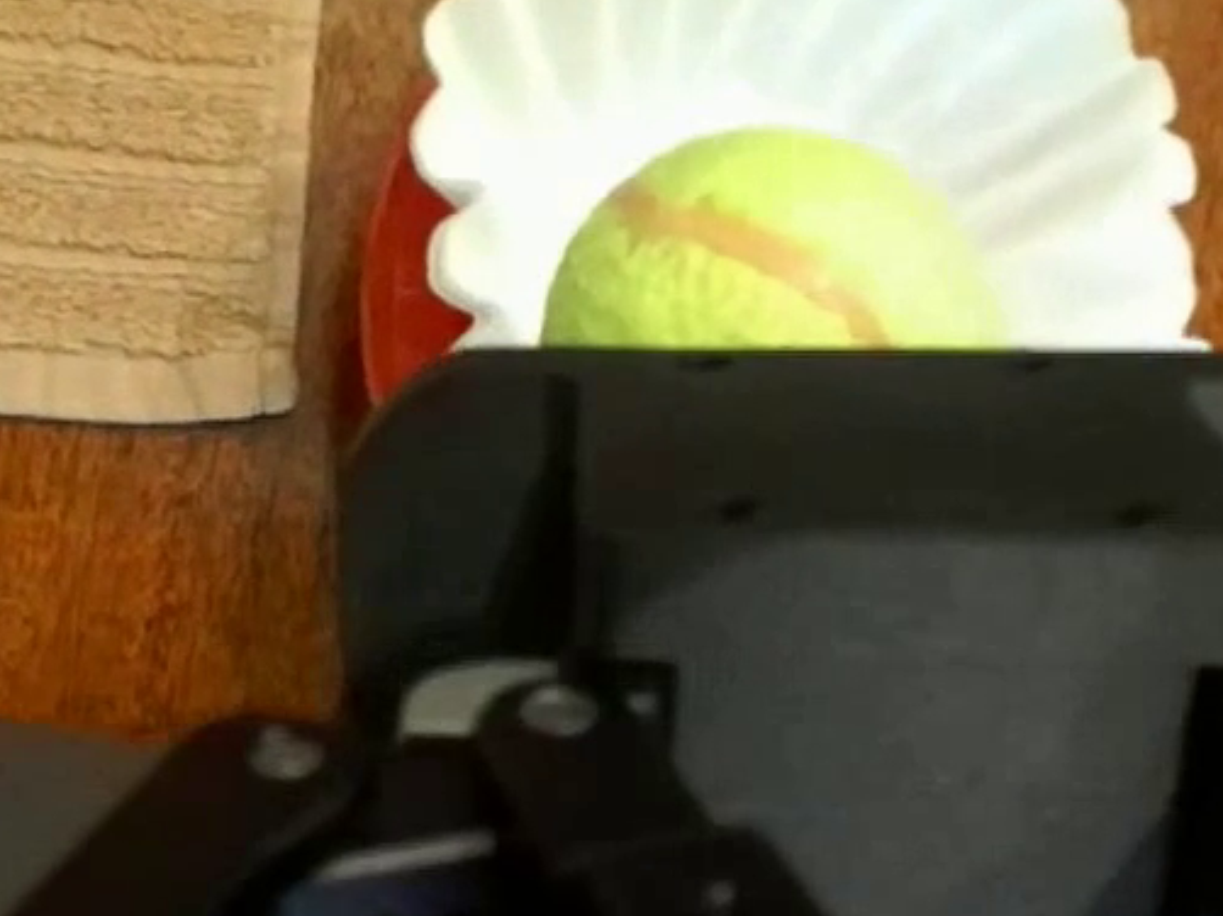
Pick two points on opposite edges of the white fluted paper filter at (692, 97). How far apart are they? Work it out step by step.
Real span ≈ 12.6 cm
Endpoints: (432, 96), (1173, 99)
Span in the image = sqrt((1173 - 432)^2 + (99 - 96)^2) = 741 px
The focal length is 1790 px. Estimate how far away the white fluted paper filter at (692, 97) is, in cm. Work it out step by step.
Depth = focal length * real span / span in the image = 1790 * 12.6 / 741 = 30.4 cm
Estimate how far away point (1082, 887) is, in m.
0.139
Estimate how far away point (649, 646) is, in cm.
13.4
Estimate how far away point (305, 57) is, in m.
0.347
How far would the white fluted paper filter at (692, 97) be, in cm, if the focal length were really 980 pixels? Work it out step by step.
Depth = focal length * real span / span in the image = 980 * 12.6 / 741 = 16.7 cm
